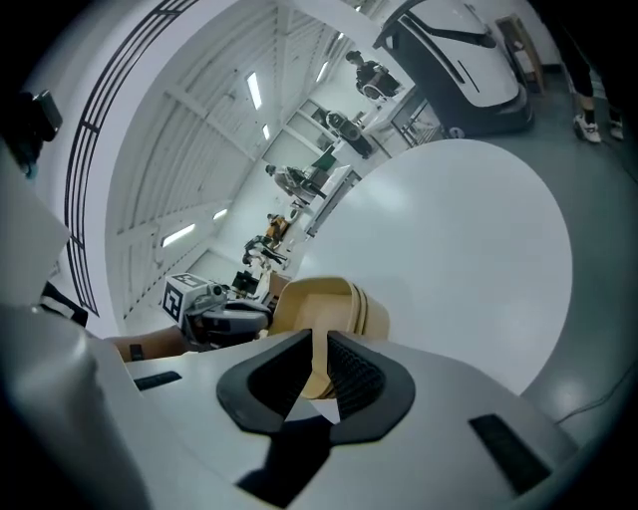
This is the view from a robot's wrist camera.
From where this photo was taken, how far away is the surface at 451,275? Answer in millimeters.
Roughly 114 mm from the viewpoint.
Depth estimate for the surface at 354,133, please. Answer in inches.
About 103.0 in.
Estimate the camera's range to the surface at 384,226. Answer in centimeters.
Looks like 23.2 cm.
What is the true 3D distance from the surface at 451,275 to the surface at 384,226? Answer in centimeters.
It's about 13.7 cm.
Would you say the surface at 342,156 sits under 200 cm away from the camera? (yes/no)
No
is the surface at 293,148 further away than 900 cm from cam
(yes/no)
No
